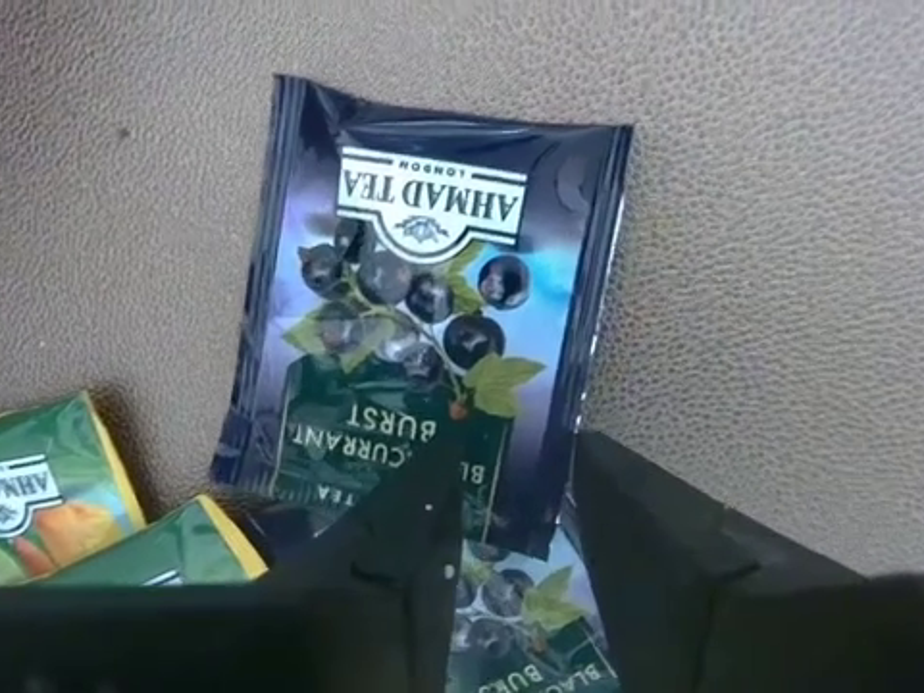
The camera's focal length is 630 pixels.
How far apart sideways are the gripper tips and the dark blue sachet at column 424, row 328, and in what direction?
1.8 cm to the left

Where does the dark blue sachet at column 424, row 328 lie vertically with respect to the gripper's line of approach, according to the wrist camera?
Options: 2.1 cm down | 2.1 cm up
2.1 cm up

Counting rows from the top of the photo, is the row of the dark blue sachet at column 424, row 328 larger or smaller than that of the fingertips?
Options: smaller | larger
smaller

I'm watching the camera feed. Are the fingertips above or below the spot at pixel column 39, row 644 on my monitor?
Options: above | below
above

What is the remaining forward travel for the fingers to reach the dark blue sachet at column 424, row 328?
0.7 cm

